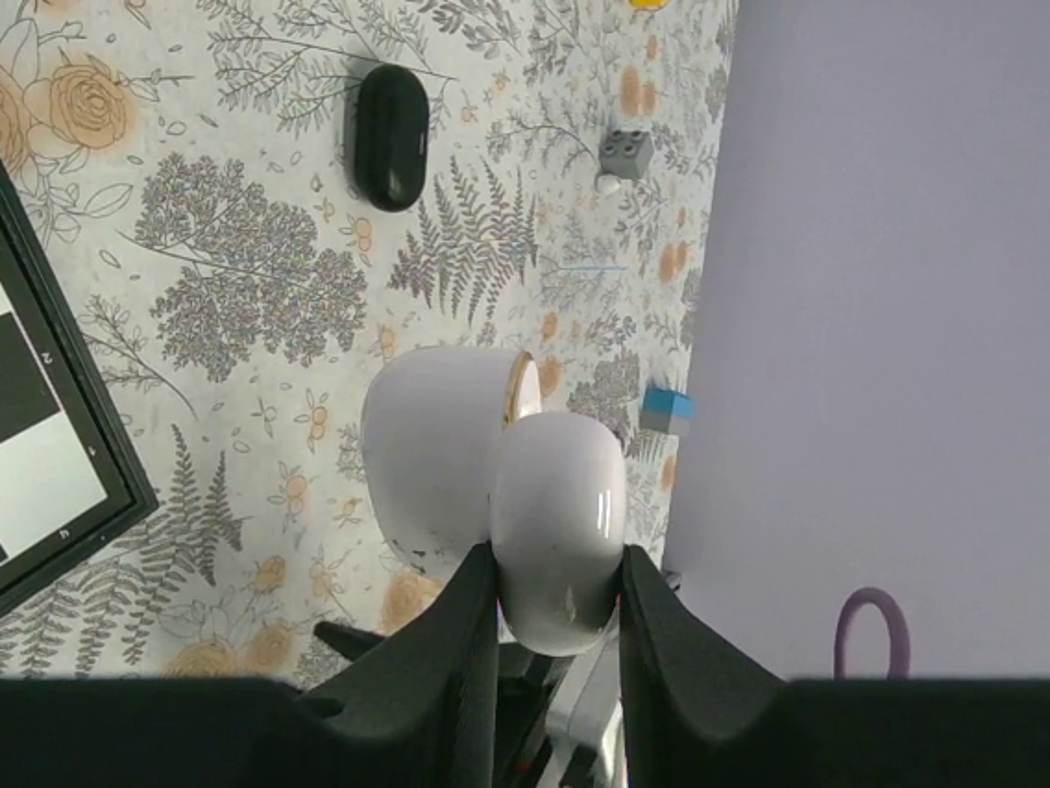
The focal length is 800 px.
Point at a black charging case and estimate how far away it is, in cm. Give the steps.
Location: (390, 102)
Endpoints: (385, 210), (395, 66)
Size in pixels = √((395 - 385)² + (210 - 66)²) = 144 px
Real size ≈ 6.6 cm
Depth = focal length × real size / size in pixels = 800 × 6.6 / 144 = 36.7 cm
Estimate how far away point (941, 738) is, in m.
0.033
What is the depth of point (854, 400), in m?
0.879
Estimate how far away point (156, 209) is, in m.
0.297
